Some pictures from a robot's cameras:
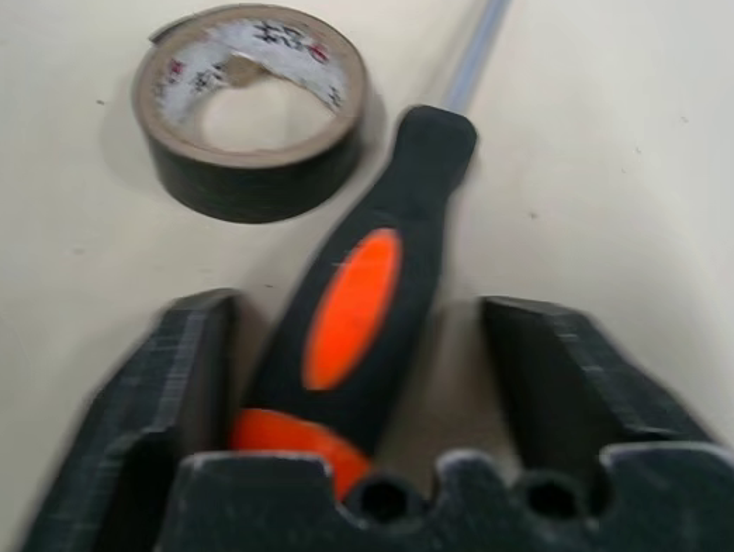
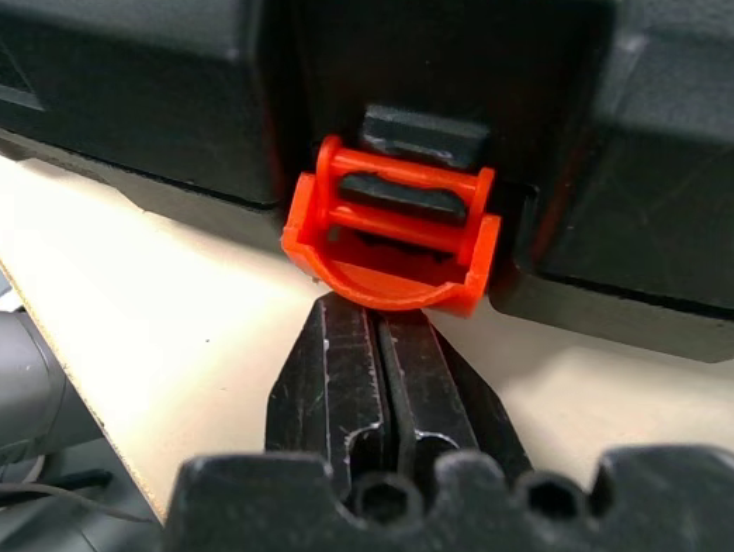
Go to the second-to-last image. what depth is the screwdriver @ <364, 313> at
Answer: About 9.6 centimeters
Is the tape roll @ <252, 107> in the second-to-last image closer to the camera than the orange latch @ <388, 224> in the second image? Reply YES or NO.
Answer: NO
